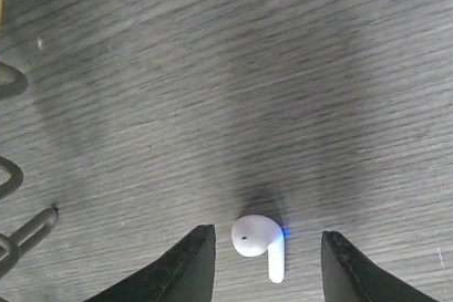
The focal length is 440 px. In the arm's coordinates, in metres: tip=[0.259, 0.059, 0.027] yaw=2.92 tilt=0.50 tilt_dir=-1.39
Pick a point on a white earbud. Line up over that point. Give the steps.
White earbud: pixel (256, 233)
Spot straight below the gripper: (270, 232)
Gap right in the image ≈ -0.005 m
Gap up in the image ≈ 0.000 m
Image right, in the arm's axes = (cos(yaw), sin(yaw)) = (cos(2.92), sin(2.92)) = (-0.976, 0.220)
Image up, in the arm's axes = (-sin(yaw), cos(yaw)) = (-0.220, -0.976)
Move = gap right * image right + gap up * image up = -0.005 * (-0.976, 0.220) + 0.000 * (-0.220, -0.976) = (0.005, -0.001) m
Target = tip + move = (0.259, 0.059) + (0.005, -0.001) = (0.264, 0.058) m
Distance to move = sqrt(0.005^2 + (-0.001)^2) = 0.005 m
Lined up before the move (within 0.02 m)? 0.005 < 0.02, so yes
